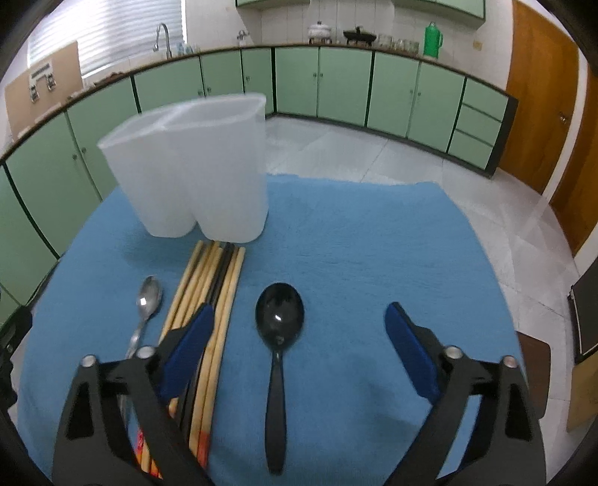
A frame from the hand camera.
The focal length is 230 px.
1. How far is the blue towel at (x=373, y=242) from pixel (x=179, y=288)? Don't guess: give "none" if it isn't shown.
6.7 inches
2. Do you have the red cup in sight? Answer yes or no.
no
